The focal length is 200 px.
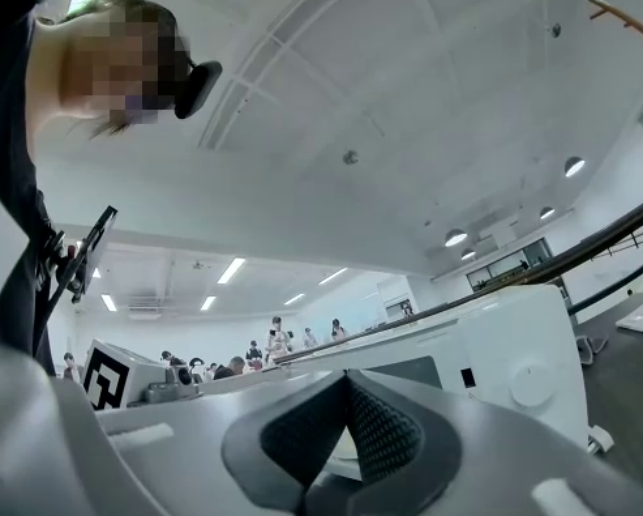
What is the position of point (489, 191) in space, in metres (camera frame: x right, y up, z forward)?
(4.359, 1.886, 4.018)

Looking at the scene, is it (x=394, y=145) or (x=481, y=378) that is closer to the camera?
(x=481, y=378)

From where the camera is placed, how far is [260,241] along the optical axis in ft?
7.35

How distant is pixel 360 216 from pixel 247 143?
2335 millimetres

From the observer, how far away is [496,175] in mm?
3573

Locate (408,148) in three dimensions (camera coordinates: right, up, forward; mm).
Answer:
(1415, 1889, 2932)

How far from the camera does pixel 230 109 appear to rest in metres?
1.79

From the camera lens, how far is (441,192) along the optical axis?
3922 mm

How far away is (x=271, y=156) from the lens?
2.67 meters

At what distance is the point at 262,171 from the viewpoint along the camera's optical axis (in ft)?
8.49

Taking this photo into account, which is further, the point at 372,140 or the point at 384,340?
the point at 372,140

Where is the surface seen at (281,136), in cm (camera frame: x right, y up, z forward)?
(-56.3, 160.0, 244.0)

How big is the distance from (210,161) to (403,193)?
11.407 ft

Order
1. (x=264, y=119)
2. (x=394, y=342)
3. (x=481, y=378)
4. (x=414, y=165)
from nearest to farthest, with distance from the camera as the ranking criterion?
(x=481, y=378)
(x=394, y=342)
(x=264, y=119)
(x=414, y=165)

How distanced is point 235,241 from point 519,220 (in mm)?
7305

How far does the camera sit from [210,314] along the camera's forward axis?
6.11 m

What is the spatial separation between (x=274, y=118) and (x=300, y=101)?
14.63 inches

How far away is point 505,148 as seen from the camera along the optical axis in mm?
2867

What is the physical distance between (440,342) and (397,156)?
3592 mm

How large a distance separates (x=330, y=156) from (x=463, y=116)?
2.32 meters

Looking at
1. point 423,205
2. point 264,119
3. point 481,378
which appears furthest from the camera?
point 423,205

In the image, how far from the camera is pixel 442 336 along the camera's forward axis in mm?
183

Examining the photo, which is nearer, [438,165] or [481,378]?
[481,378]
